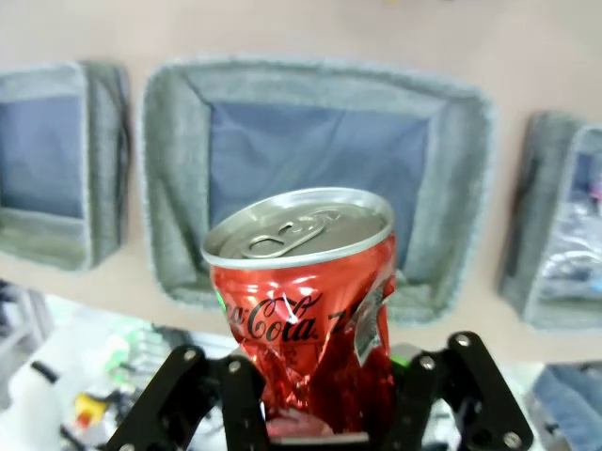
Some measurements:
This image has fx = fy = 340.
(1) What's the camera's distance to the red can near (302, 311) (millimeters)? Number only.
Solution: 99
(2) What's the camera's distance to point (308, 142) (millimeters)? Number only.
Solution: 322
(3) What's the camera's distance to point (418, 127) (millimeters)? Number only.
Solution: 306
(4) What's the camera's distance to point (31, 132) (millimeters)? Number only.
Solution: 336
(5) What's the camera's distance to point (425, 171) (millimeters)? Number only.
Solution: 320
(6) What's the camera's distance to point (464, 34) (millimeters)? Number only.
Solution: 276
